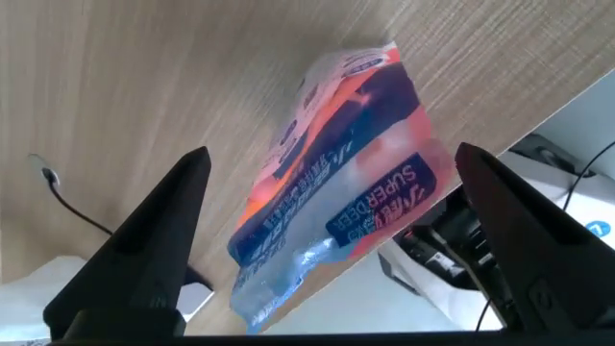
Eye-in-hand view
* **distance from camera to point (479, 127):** 0.238 m
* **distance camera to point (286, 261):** 0.145 m
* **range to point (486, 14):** 0.208 m
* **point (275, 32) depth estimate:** 0.261 m
